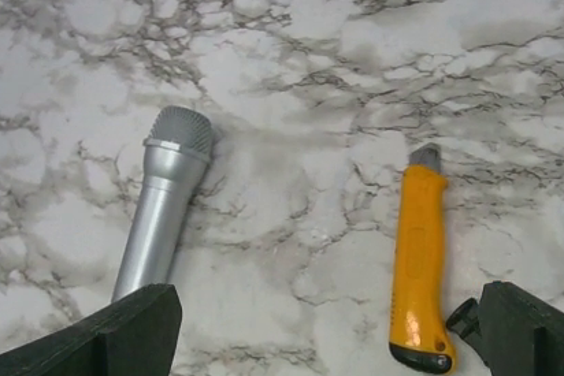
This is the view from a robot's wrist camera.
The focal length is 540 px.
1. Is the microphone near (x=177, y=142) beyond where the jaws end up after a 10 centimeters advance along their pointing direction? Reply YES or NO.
YES
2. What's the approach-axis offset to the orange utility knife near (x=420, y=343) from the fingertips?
around 6.3 centimeters
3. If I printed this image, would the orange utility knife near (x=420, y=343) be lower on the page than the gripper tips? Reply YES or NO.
YES
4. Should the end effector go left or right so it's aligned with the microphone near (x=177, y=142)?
left
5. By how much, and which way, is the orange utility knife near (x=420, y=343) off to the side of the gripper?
4.6 centimeters to the right
